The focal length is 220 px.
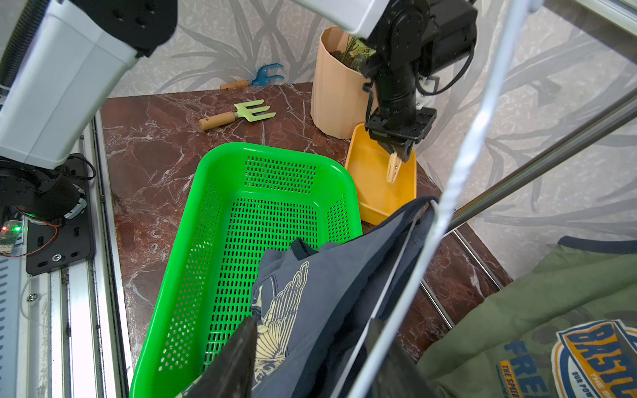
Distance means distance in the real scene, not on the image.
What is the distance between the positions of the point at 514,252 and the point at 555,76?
1.131ft

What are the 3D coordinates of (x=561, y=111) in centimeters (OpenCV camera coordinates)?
(45.4, -15.1, 40.5)

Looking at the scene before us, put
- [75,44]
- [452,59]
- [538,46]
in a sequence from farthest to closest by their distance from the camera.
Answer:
[538,46]
[452,59]
[75,44]

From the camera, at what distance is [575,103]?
0.389 meters

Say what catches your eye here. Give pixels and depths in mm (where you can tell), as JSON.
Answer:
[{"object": "garden fork", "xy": [238, 115], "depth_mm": 546}, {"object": "blurred white wire", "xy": [447, 206]}]

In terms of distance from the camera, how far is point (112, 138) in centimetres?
45.1

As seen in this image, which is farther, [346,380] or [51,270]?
[51,270]

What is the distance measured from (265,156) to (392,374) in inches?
14.63

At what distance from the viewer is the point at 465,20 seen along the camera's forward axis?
273 millimetres

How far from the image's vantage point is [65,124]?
22.9 centimetres

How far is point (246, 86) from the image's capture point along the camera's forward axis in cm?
66.1

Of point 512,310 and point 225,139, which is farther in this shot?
point 225,139

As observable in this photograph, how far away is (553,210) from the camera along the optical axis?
1.472 feet

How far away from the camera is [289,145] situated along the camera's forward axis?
55.7cm

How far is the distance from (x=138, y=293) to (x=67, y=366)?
9.7cm

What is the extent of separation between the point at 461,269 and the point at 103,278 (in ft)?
2.166

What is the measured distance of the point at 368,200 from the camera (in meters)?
0.522

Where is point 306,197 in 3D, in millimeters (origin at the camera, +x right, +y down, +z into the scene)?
(-10, -5, 474)
